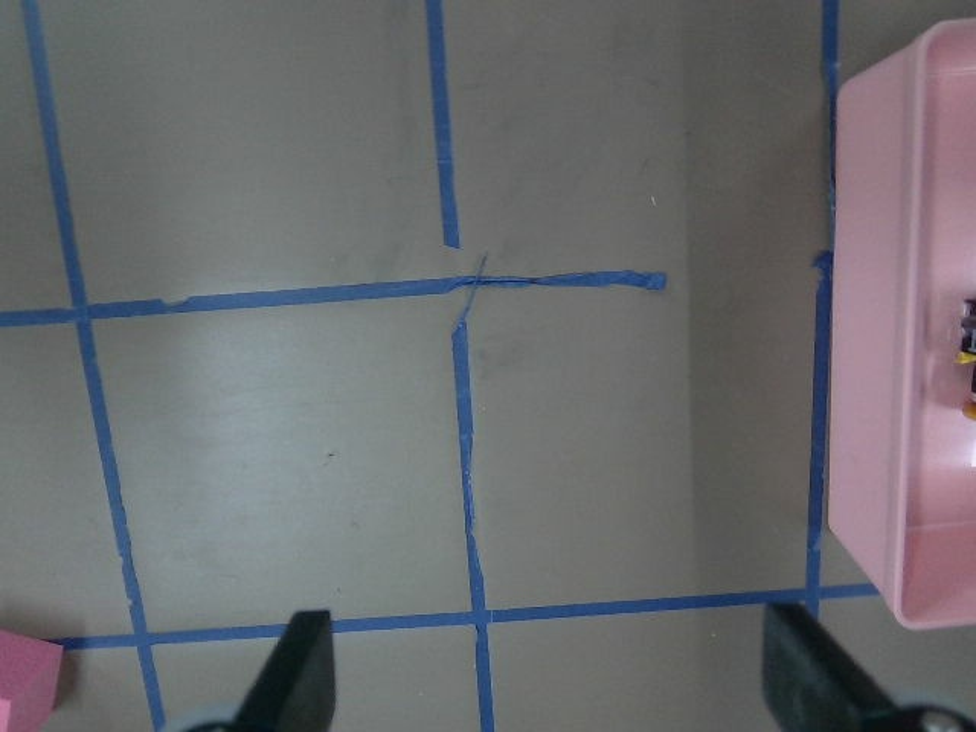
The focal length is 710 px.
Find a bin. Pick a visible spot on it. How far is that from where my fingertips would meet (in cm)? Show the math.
Where the fingertips would meet: at (543, 623), depth ~ 16.0 cm
Bin: at (885, 382), depth ~ 38.7 cm
Forward = object depth - fingertip depth = 38.7 - 16.0 = 22.7 cm
Right of the fingertips ~ 20.4 cm
Down from the fingertips ~ -5.0 cm
Total distance = sqrt(forward**2 + right**2 + down**2) = sqrt(22.7**2 + 20.4**2 + (-5.0)**2) = 30.9 cm
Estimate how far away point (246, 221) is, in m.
0.45
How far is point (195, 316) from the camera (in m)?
0.46
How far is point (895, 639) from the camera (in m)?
0.51
